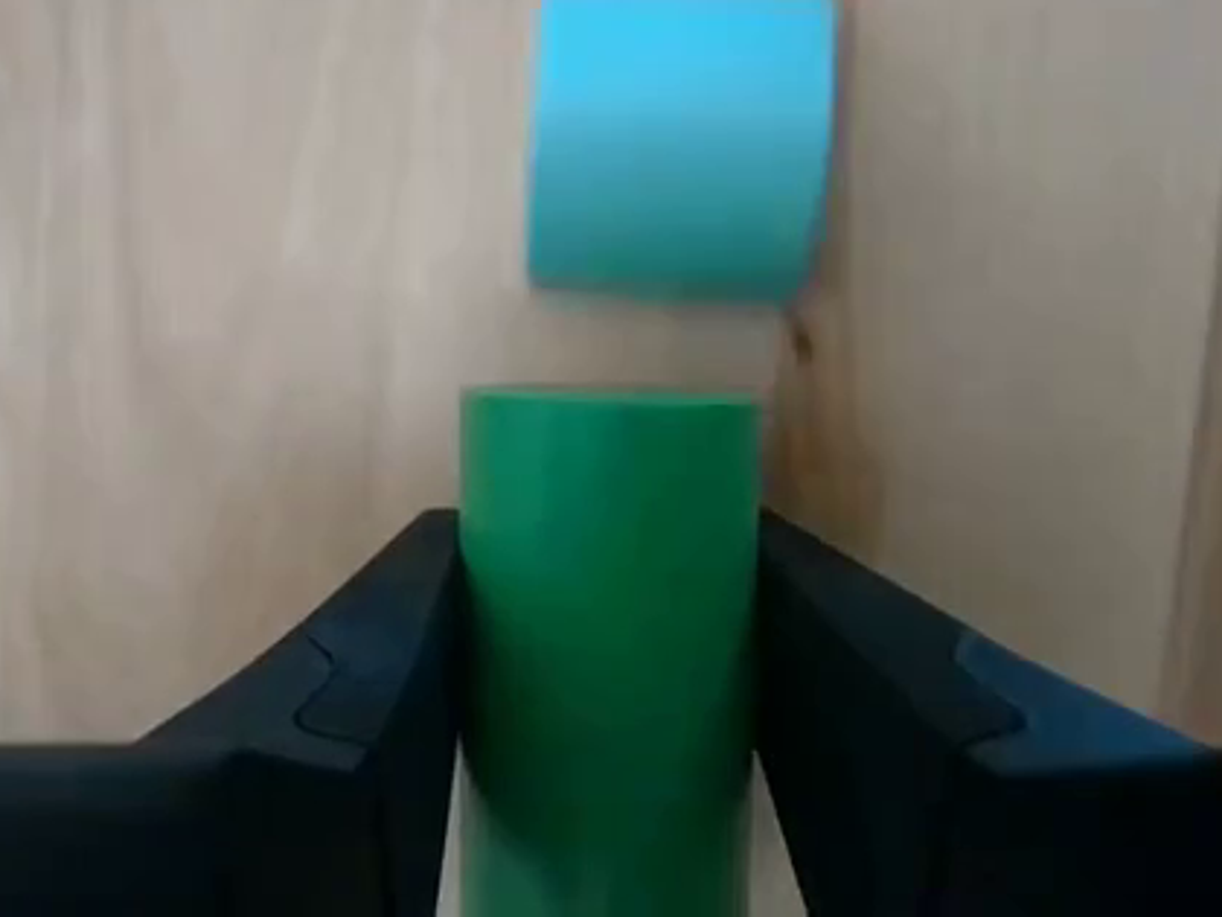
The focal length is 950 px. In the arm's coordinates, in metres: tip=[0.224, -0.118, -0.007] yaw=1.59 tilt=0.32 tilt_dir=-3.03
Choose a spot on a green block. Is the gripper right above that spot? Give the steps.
Green block: pixel (615, 595)
Going straight down, the gripper lands at: (589, 566)
Gap right in the picture ~ 0.001 m
Gap up in the picture ~ 0.004 m
Picture right, in the arm's axes = (cos(yaw), sin(yaw)) = (cos(1.59), sin(1.59)) = (-0.019, 1.000)
Picture up, in the arm's axes = (-sin(yaw), cos(yaw)) = (-1.000, -0.019)
Move = gap right * picture right + gap up * picture up = 0.001 * (-0.019, 1.000) + 0.004 * (-1.000, -0.019) = (-0.004, 0.001) m
New position = tip + move = (0.224, -0.118) + (-0.004, 0.001) = (0.220, -0.117) m
Length of the move = sqrt((-0.004)**2 + 0.001**2) = 0.004 m
Lined up (within 0.02 m)? 0.004 < 0.02, so yes
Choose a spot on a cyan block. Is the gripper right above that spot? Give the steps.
Cyan block: pixel (685, 132)
Going straight down, the gripper lands at: (589, 566)
Gap right in the picture ~ 0.009 m
Gap up in the picture ~ 0.046 m
Picture right, in the arm's axes = (cos(yaw), sin(yaw)) = (cos(1.59), sin(1.59)) = (-0.019, 1.000)
Picture up, in the arm's axes = (-sin(yaw), cos(yaw)) = (-1.000, -0.019)
Move = gap right * picture right + gap up * picture up = 0.009 * (-0.019, 1.000) + 0.046 * (-1.000, -0.019) = (-0.046, 0.008) m
New position = tip + move = (0.224, -0.118) + (-0.046, 0.008) = (0.178, -0.110) m
Length of the move = sqrt((-0.046)**2 + 0.008**2) = 0.047 m
Lined up (within 0.02 m)? 0.047 >= 0.02, so no
